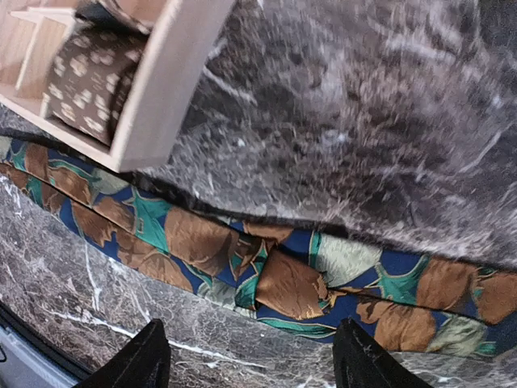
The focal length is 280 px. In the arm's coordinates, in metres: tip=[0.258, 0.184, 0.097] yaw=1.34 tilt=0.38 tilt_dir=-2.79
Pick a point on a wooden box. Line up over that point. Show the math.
Wooden box: at (36, 26)
Where the gripper would land: (275, 273)
Gap right in the picture ~ -0.188 m
Gap up in the picture ~ 0.183 m
Picture right, in the arm's axes = (cos(yaw), sin(yaw)) = (cos(1.34), sin(1.34)) = (0.229, 0.973)
Picture up, in the arm's axes = (-sin(yaw), cos(yaw)) = (-0.973, 0.229)
Move = gap right * picture right + gap up * picture up = -0.188 * (0.229, 0.973) + 0.183 * (-0.973, 0.229) = (-0.221, -0.141) m
Goal = tip + move = (0.258, 0.184) + (-0.221, -0.141) = (0.037, 0.043) m
Distance to move = sqrt((-0.221)**2 + (-0.141)**2) = 0.262 m
Lined up before the move (within 0.02 m)? 0.262 >= 0.02, so no
